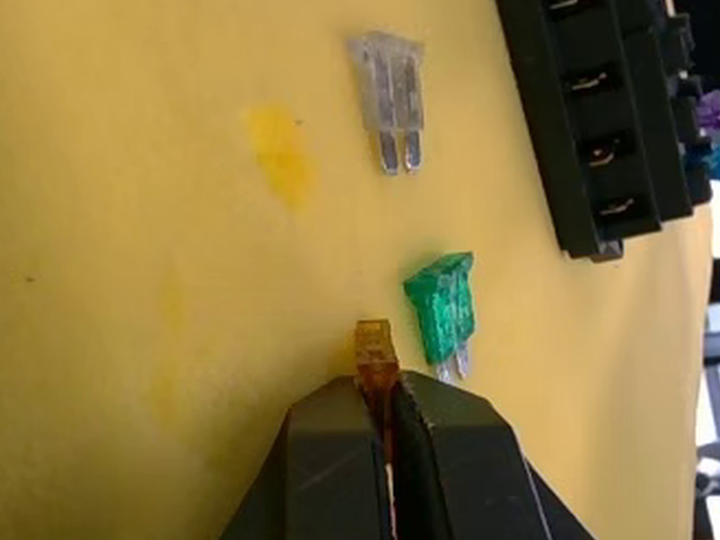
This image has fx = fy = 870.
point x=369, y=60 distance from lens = 123 mm
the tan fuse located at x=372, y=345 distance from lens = 105 mm
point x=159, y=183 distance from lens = 80 mm
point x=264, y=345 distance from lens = 89 mm
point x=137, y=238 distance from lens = 75 mm
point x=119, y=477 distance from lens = 69 mm
